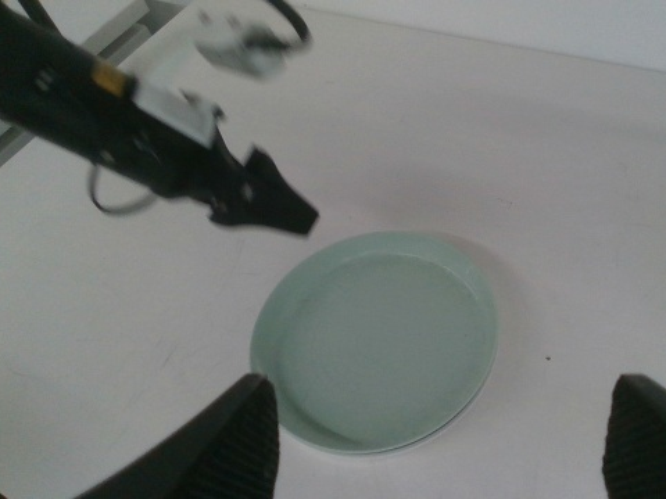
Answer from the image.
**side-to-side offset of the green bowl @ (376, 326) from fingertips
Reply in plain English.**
Roughly 3.1 cm left.

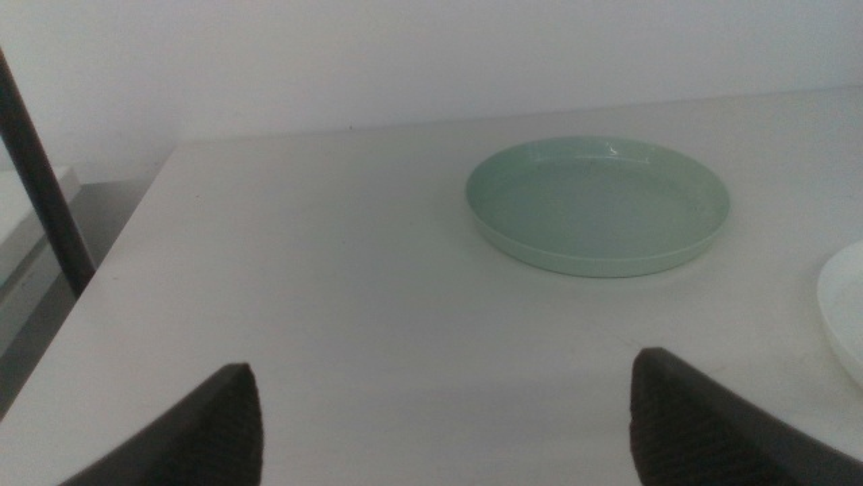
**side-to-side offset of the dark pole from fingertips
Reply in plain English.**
Roughly 25.6 cm left.

